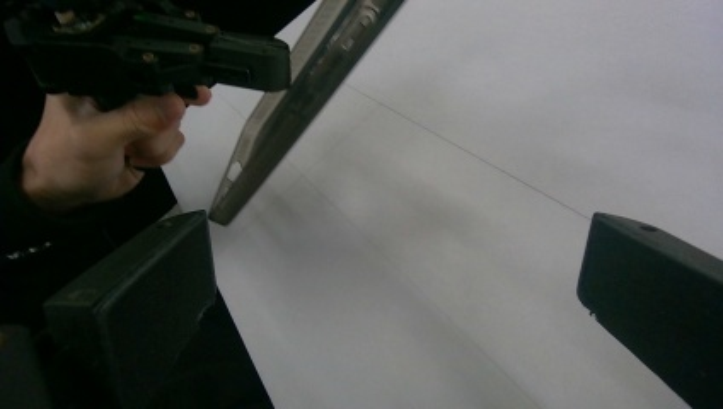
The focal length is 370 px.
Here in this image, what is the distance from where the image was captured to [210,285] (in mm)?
88

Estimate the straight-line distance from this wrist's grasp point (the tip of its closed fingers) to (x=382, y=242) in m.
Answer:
0.137

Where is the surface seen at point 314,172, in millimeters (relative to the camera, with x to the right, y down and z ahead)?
(-39, -26, 312)

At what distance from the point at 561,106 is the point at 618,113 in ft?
0.107

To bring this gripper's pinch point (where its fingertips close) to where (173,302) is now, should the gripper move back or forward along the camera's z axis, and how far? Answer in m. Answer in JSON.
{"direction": "back", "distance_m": 0.040}

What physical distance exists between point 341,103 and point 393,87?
0.166ft

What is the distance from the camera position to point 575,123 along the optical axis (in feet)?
0.773

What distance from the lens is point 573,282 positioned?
0.613 feet

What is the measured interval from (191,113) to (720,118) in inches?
19.06

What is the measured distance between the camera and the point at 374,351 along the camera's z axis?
0.689 ft

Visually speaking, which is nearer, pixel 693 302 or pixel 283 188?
pixel 693 302

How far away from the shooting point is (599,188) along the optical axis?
0.679 ft

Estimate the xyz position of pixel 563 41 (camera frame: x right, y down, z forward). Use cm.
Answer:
(15.2, -12.2, 27.6)

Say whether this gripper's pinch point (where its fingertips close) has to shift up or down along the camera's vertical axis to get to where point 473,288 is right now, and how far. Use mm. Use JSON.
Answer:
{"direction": "down", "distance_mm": 41}

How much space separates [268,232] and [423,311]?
0.471 feet

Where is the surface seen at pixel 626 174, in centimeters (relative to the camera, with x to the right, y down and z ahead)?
(14.8, -1.6, 20.5)

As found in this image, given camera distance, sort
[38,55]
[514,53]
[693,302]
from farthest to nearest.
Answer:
[514,53] > [38,55] > [693,302]

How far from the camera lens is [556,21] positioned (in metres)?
0.291

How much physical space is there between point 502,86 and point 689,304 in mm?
243

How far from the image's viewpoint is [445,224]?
23.5 cm

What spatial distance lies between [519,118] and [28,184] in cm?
32.7

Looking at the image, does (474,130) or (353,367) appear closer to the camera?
(353,367)

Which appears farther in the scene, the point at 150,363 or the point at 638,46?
the point at 638,46

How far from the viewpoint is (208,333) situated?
0.261m

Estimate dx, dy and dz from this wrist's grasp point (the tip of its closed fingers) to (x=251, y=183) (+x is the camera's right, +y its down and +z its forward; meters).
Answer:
(-0.056, -0.015, 0.047)

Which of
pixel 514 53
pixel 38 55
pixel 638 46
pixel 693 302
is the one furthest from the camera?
pixel 514 53

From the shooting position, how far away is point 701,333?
2.50 inches
